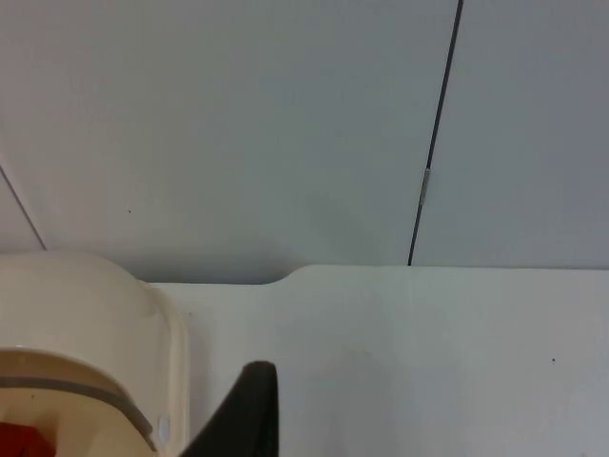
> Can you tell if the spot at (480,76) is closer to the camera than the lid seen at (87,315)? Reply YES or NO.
NO
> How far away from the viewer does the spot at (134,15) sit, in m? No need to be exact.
Maybe 0.42 m.
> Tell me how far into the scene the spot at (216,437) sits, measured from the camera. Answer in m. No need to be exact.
Its depth is about 0.08 m.
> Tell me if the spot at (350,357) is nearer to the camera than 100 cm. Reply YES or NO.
YES
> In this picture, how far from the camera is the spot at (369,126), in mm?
Close to 489 mm.
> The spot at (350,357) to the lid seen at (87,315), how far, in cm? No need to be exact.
Roughly 30 cm.
